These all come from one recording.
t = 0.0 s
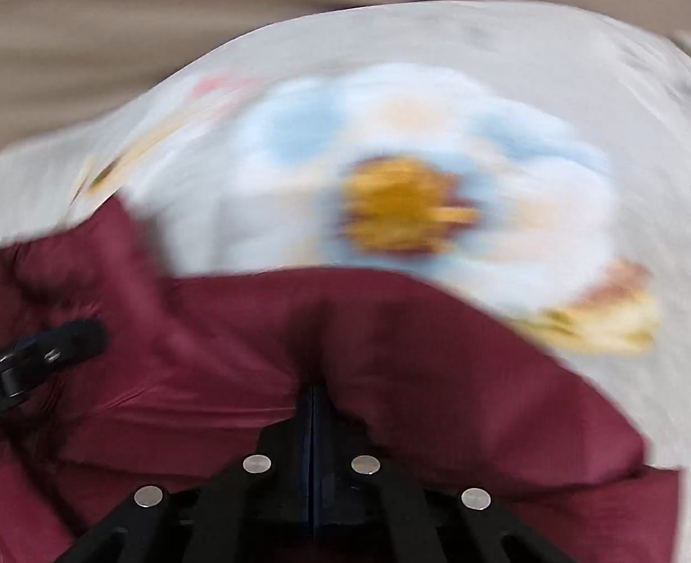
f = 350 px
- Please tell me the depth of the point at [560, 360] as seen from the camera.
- 10.1 centimeters.
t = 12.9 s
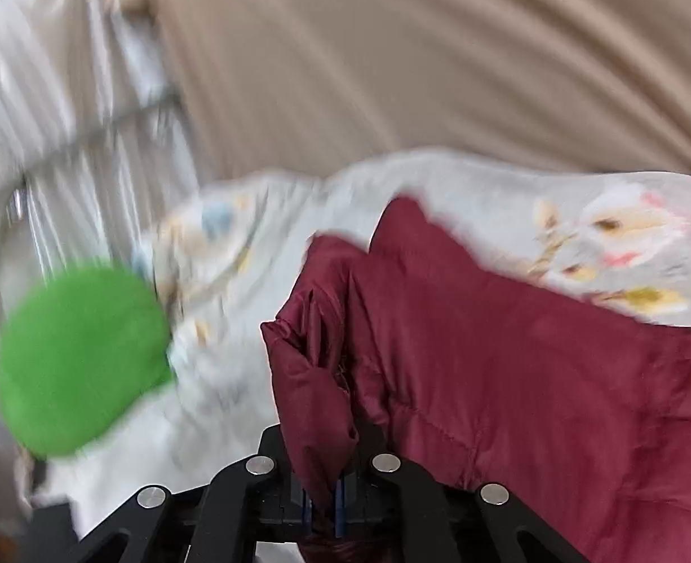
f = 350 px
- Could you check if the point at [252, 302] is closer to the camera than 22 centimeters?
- No.
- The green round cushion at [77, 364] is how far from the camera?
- 37.7 centimeters.
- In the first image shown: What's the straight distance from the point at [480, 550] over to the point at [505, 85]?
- 20.3 centimeters.
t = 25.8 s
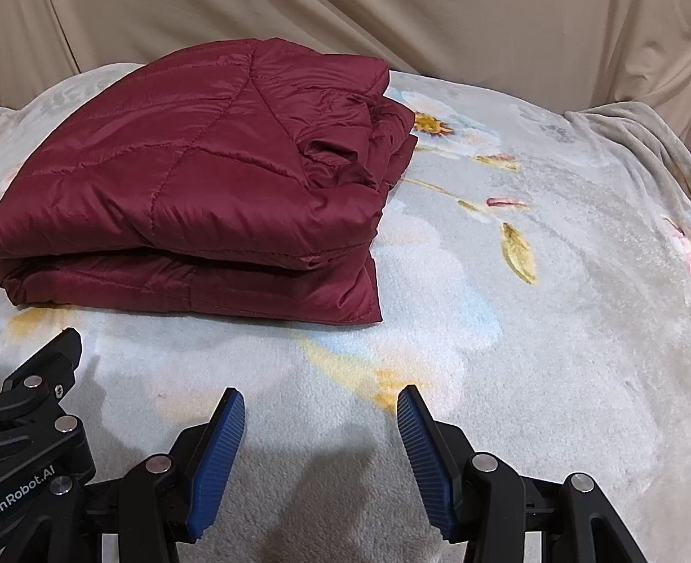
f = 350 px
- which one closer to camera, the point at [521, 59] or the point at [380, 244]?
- The point at [380, 244].
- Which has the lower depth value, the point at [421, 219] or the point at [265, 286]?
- The point at [265, 286].
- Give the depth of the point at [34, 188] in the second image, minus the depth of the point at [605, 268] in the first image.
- 30.8 centimeters.
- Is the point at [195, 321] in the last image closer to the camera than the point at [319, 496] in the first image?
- No.
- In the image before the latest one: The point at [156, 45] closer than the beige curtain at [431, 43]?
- No.
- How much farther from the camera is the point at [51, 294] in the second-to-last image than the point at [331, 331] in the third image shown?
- 23.8 centimeters.
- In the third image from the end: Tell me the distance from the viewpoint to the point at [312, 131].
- 15.7 centimeters.
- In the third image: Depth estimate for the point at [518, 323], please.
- 17.6 centimeters.
